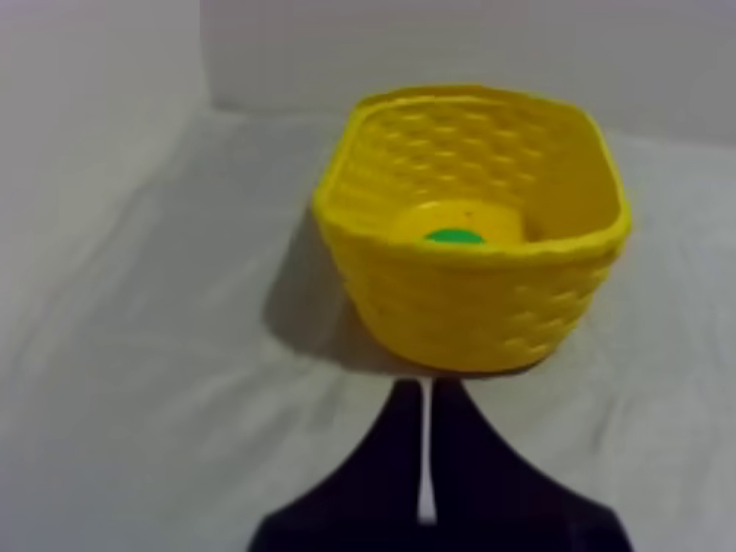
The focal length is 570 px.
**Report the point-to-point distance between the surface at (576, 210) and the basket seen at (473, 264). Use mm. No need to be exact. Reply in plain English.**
It's about 166 mm.

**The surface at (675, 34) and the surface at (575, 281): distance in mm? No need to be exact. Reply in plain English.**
456 mm

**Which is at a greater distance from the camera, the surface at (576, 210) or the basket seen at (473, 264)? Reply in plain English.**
The surface at (576, 210), it's more distant.

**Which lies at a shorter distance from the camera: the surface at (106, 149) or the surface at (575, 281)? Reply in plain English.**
the surface at (575, 281)

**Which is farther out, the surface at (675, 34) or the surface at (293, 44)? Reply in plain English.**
The surface at (293, 44) is further.

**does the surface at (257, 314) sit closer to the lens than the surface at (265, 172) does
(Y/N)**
Y

